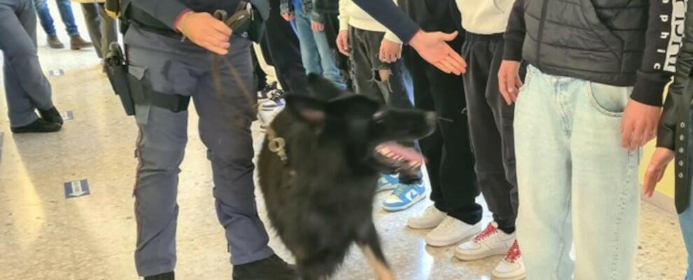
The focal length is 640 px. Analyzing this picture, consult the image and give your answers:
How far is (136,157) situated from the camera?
5.90ft

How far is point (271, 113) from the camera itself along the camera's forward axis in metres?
3.57

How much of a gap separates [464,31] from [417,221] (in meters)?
0.75

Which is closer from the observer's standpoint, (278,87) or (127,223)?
(127,223)

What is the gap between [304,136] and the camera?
1469 mm

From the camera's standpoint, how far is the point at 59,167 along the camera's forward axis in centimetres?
318

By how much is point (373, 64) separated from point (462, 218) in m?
0.63

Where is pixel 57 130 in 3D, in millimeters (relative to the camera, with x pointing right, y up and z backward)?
(-1691, 55, -3734)

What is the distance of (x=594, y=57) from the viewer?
126 centimetres

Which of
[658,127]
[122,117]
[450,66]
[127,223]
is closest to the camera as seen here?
[658,127]

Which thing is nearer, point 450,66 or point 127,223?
point 450,66

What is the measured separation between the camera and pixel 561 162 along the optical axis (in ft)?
4.61

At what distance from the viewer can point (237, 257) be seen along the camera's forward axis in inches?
77.6

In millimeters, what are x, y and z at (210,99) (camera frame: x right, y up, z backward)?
(-383, 113, -1798)

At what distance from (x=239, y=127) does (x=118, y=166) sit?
157cm

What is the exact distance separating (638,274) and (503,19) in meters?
0.91

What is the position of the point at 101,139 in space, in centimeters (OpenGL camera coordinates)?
(-137, 0, -357)

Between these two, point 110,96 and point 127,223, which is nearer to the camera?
point 127,223

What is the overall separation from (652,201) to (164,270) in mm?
1817

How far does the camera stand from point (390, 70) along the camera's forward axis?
2281mm

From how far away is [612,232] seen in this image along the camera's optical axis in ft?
4.45

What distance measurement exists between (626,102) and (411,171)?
1.92 feet

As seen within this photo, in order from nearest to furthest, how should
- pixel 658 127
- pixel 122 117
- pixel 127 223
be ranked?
pixel 658 127 → pixel 127 223 → pixel 122 117
